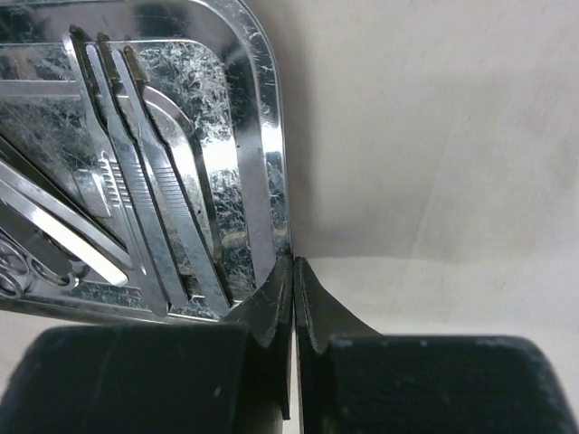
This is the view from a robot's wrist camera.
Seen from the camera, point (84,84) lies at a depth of 12.2 cm.
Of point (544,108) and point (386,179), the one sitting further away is point (386,179).
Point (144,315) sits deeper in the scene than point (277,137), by 7.6 cm.
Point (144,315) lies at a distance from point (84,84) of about 12.5 cm.
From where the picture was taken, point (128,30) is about 11.2 cm away.
